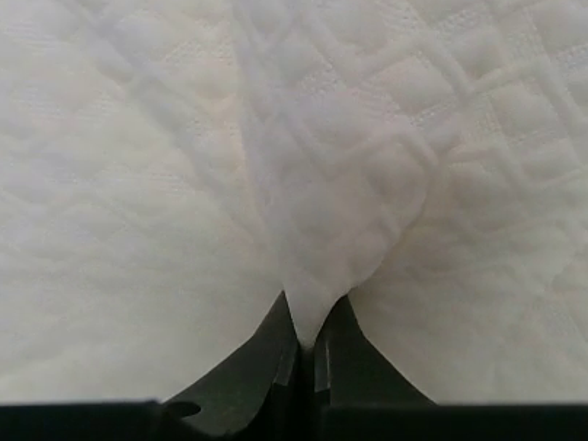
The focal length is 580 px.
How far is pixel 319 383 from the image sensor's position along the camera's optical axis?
8.7 centimetres

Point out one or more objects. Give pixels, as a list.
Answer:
- pillow (481, 61)

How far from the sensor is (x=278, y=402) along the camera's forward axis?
7.8cm

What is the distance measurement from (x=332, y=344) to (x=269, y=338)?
1.2cm

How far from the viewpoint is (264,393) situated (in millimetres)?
80

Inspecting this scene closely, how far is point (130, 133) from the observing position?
0.498 feet

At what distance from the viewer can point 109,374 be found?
171 millimetres

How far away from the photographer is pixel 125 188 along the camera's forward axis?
153mm

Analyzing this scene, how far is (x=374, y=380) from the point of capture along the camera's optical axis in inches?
3.30

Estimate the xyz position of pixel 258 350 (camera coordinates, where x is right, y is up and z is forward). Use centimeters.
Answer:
(-0.6, -2.2, 9.9)

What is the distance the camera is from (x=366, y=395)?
78 mm

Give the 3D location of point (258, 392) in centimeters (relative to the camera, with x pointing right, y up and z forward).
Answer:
(-0.5, -2.4, 8.0)
